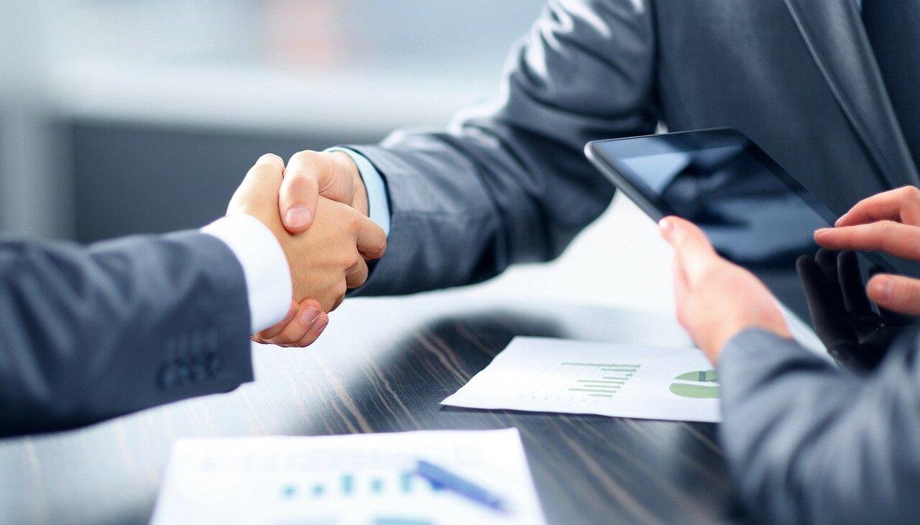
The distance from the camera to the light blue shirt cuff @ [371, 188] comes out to 1.10 m.
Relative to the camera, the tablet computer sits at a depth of 0.90 m.
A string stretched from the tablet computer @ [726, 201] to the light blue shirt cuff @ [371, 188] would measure 0.34 m.
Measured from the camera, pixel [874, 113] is 1.09 m away.
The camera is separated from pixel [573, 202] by 1.28 m.
